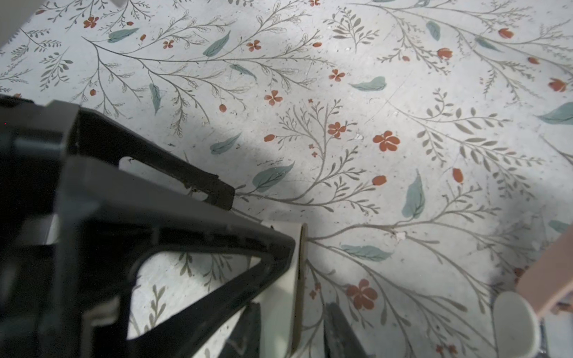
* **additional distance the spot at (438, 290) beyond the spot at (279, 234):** 3.1 cm
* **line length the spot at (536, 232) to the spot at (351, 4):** 22.4 cm
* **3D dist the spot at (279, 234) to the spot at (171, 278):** 9.4 cm
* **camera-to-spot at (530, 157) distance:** 15.0 cm
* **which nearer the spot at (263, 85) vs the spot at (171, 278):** the spot at (171, 278)
